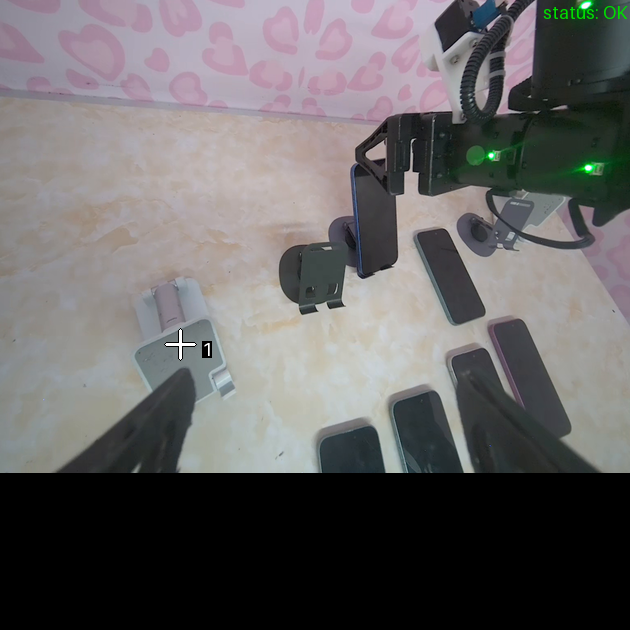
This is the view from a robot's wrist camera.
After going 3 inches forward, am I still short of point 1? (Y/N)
Y
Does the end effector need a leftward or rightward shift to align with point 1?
Easy: left.
